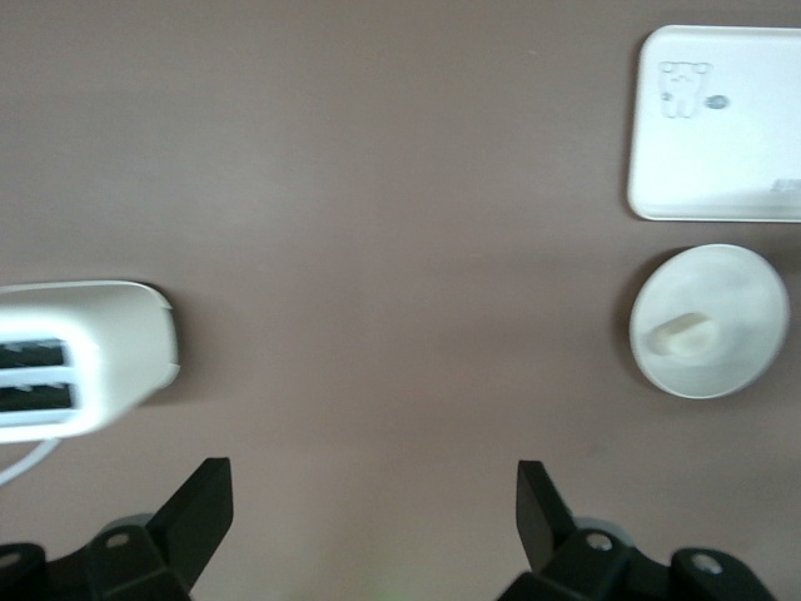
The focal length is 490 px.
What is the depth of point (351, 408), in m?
0.629
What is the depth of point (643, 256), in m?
0.612
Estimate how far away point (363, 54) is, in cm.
55.0
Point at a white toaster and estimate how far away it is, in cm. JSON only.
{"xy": [75, 357], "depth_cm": 44.2}
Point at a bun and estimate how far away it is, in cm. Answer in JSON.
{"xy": [681, 337], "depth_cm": 61.5}
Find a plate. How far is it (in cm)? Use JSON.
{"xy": [745, 296], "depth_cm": 62.4}
